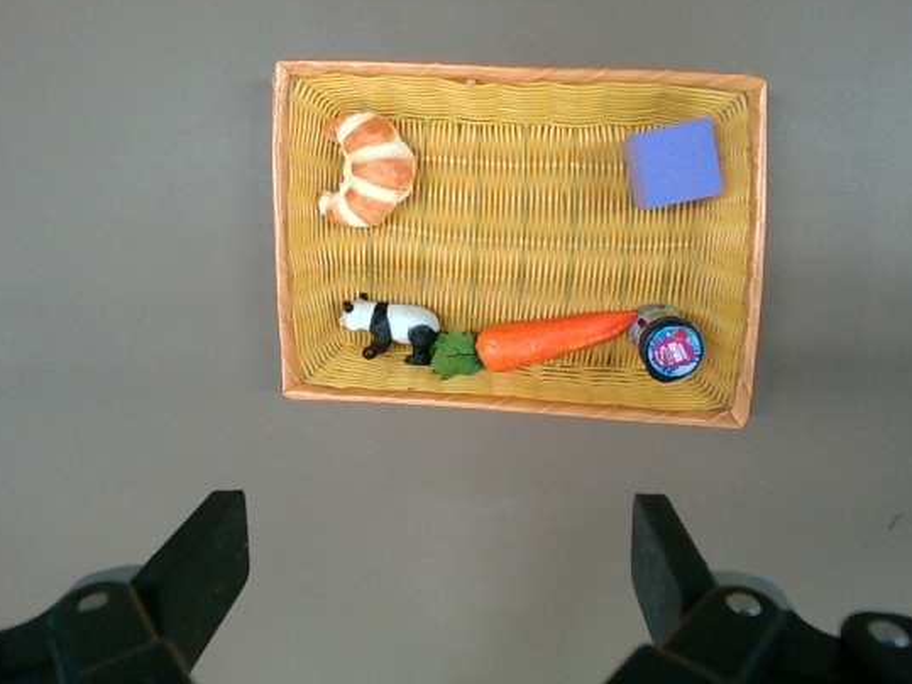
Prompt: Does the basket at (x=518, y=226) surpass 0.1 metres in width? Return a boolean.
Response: true

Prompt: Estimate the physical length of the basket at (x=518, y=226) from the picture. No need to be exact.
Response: 0.40 metres

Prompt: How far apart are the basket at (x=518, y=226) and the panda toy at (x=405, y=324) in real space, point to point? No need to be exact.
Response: 0.13 metres

